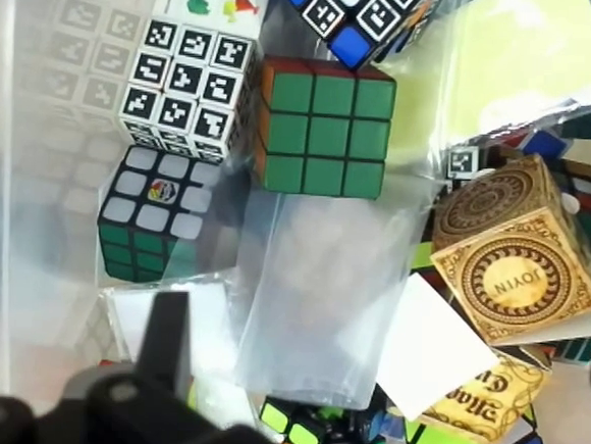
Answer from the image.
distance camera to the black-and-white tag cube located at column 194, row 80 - 0.364 metres
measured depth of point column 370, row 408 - 0.404 metres
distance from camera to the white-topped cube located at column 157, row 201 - 0.375 metres
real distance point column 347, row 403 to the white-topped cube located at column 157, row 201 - 0.145 metres
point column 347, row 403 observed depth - 0.394 metres
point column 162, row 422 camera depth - 0.107 metres
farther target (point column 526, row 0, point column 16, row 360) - Point column 526, row 0
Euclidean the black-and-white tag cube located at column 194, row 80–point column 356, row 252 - 0.116 metres
